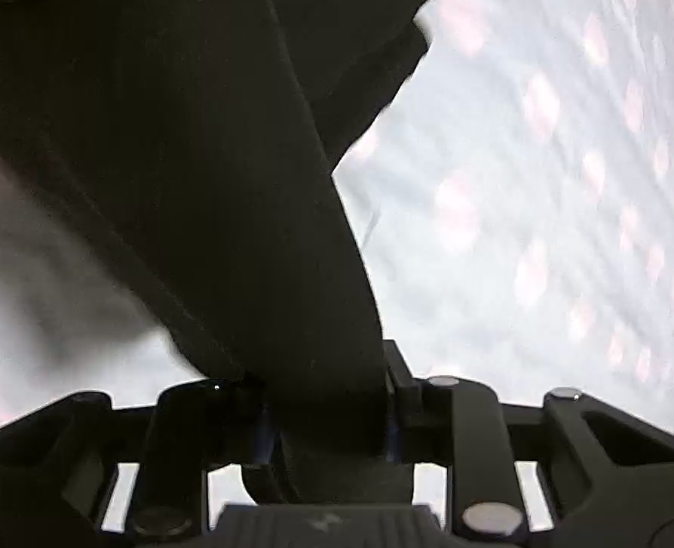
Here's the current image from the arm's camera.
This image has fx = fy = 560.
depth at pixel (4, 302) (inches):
11.4
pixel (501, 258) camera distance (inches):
21.7
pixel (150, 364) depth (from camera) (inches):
14.1
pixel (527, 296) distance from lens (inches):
23.1
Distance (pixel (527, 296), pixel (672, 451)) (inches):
21.2
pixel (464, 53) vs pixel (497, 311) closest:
pixel (464, 53)
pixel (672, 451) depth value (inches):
2.8
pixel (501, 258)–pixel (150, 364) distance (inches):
13.9
